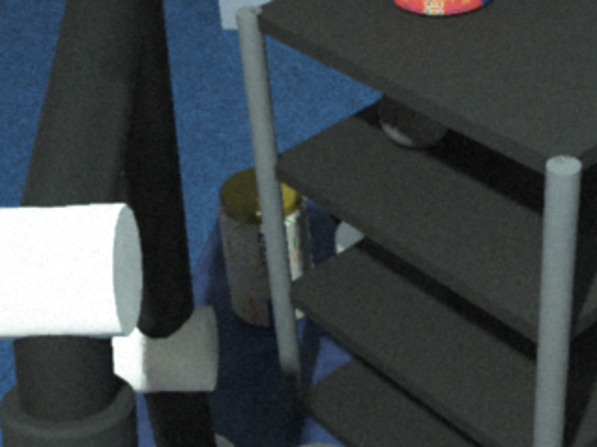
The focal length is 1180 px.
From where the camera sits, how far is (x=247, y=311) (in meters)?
1.168

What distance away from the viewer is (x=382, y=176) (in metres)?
0.894

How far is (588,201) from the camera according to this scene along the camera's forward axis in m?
0.849

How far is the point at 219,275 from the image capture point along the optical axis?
1.248 meters

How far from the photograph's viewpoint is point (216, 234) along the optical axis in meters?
1.306

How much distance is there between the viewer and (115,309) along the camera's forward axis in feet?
1.803
